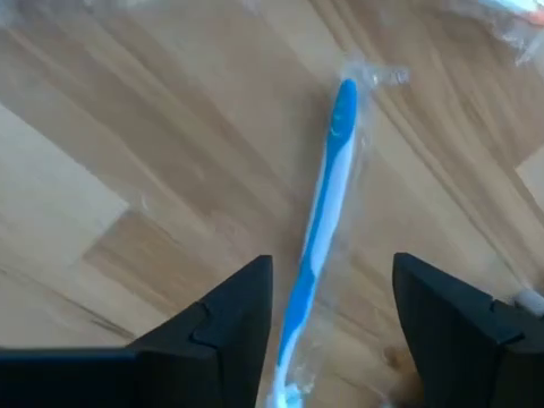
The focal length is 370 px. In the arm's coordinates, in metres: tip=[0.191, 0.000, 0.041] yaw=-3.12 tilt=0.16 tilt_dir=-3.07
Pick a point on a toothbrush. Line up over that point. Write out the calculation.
Toothbrush: at (333, 180)
Going straight down, the gripper lands at: (307, 199)
Gap right in the image ≈ 0.012 m
Gap up in the image ≈ 0.008 m
Image right, in the arm's axes = (cos(yaw), sin(yaw)) = (cos(-3.12), sin(-3.12)) = (-1.000, -0.022)
Image up, in the arm's axes = (-sin(yaw), cos(yaw)) = (0.022, -1.000)
Move = gap right × image right + gap up × image up = 0.012 × (-1.000, -0.022) + 0.008 × (0.022, -1.000) = (-0.012, -0.008) m
New position = tip + move = (0.191, 0.000) + (-0.012, -0.008) = (0.179, -0.008) m
Length of the move = √((-0.012)² + (-0.008)²) = 0.014 m
Lined up before moving (within 0.02 m)? 0.014 < 0.02, so yes
